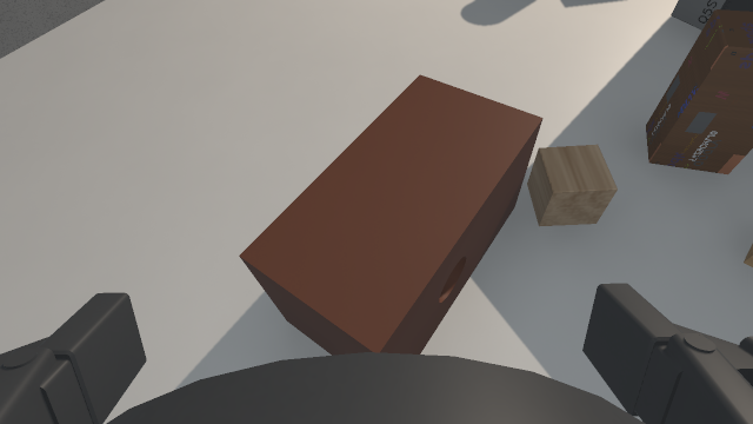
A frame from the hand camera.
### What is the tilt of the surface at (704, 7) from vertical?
0 degrees.

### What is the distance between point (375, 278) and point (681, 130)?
18.6 cm.

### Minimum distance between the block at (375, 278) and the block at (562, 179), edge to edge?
1.0 cm.

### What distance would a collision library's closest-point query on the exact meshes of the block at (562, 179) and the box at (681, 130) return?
4.2 cm.

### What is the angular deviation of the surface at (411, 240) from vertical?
90 degrees.

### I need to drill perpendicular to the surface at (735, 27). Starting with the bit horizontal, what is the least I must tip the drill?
90 degrees.

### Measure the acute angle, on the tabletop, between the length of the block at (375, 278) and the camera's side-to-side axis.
54 degrees.

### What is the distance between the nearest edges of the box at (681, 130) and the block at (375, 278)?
8.4 cm.

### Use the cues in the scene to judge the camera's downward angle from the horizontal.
54 degrees.

